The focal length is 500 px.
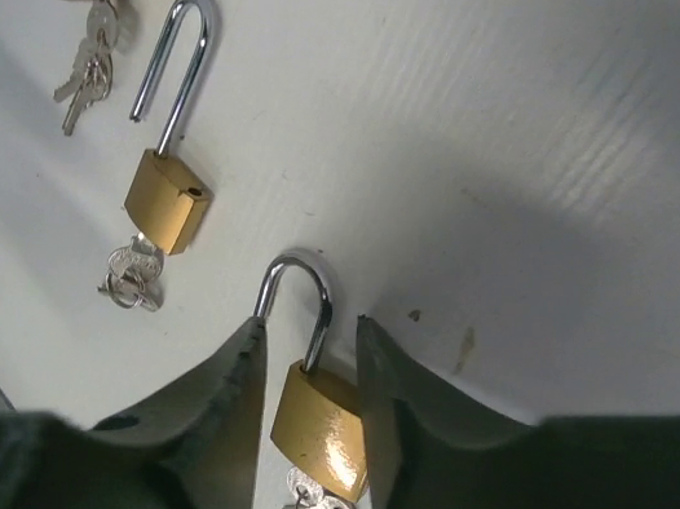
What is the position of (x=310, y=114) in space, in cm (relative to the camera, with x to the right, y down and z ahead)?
(-0.9, -4.1, 14.8)

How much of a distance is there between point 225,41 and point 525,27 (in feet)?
0.301

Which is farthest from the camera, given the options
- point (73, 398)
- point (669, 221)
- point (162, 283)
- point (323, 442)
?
point (73, 398)

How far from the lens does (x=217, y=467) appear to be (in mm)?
62

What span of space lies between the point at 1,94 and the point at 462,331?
0.246 m

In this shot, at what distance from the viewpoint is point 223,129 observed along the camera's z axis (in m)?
0.168

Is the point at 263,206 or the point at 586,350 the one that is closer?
the point at 586,350

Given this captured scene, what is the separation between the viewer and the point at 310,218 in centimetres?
15.5

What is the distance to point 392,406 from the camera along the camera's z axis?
0.084 meters

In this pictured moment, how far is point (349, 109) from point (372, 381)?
7.9cm

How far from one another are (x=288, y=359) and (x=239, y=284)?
3.2 cm

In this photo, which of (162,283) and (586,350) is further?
(162,283)

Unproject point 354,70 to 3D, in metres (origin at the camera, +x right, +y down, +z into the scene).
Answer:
(0.004, -0.050, 0.138)

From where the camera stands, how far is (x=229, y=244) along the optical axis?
17.6 centimetres

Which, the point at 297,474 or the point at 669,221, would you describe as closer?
the point at 669,221

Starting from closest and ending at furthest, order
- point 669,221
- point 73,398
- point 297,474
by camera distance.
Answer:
point 669,221 < point 297,474 < point 73,398

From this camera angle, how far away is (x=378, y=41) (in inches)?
5.25

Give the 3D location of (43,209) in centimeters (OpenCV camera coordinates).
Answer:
(-14.6, -2.2, 24.0)

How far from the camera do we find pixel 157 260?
197 millimetres

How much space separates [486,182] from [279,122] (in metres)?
0.066

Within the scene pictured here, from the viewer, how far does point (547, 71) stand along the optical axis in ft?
0.373

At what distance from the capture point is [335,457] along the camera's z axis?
0.152m

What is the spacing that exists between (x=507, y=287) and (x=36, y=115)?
0.220m
